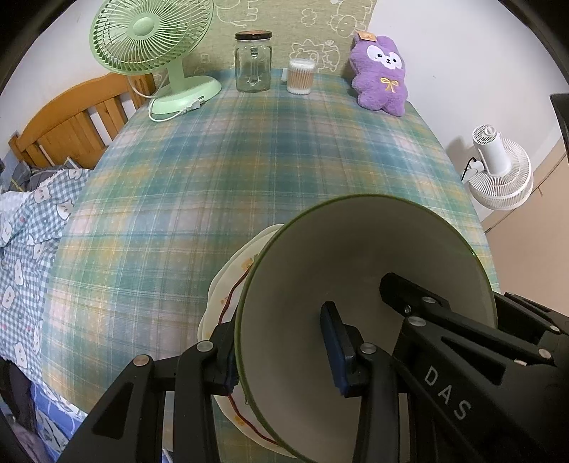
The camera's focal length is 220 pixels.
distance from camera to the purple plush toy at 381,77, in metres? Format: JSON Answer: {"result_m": 0.323}
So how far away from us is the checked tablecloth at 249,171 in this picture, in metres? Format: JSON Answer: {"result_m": 0.268}
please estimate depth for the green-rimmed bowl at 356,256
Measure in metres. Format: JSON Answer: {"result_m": 0.124}
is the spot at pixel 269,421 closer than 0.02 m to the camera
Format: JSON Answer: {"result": false}
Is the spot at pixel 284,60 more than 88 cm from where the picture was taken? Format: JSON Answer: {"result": false}
